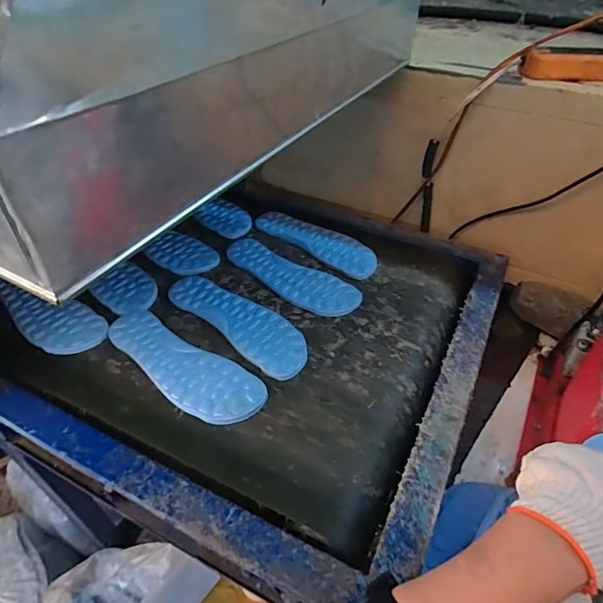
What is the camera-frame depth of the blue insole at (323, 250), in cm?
77.7
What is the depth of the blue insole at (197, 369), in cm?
56.2
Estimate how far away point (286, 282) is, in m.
0.703
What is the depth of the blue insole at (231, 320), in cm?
62.9
